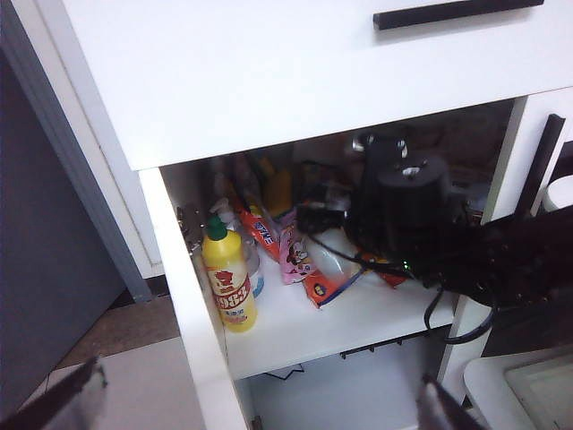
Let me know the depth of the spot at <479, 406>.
around 68.0 centimetres
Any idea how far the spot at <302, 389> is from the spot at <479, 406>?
around 46.9 centimetres
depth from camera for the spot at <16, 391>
around 110.3 centimetres
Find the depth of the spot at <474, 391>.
around 70.1 centimetres
